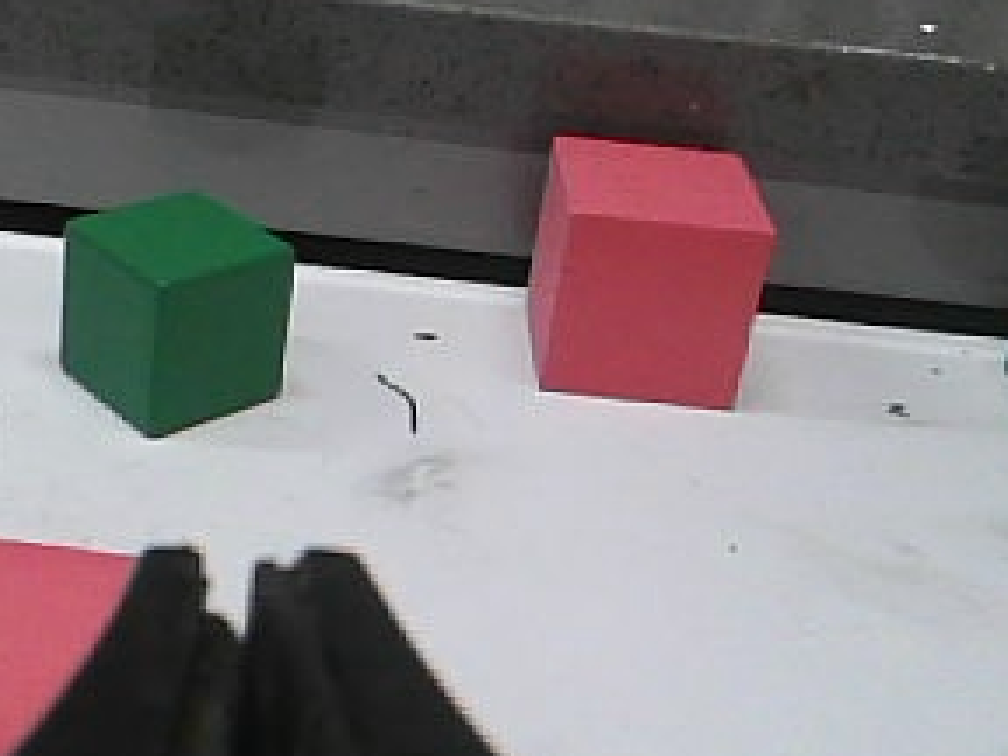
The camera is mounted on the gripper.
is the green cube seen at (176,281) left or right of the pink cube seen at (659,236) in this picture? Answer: Left
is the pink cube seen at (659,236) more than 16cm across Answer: No
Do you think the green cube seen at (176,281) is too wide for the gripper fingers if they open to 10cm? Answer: No
